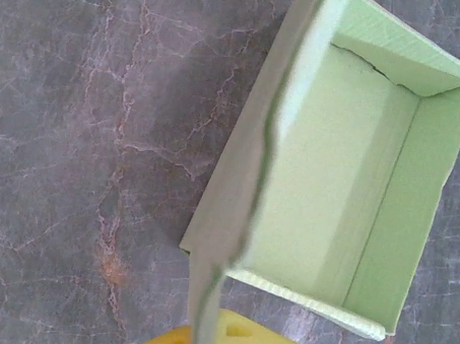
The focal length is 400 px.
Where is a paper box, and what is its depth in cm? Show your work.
Location: (342, 147)
Opposite edges: (250, 94), (444, 182)
Span in the image = √((444 − 250)² + (182 − 94)²) = 213 px
Actual span ≈ 11.2 cm
Distance = focal length × actual span / span in the image = 400 × 11.2 / 213 = 21.0 cm
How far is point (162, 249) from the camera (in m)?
0.205
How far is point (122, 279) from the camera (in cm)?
19.9
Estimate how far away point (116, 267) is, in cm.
19.8
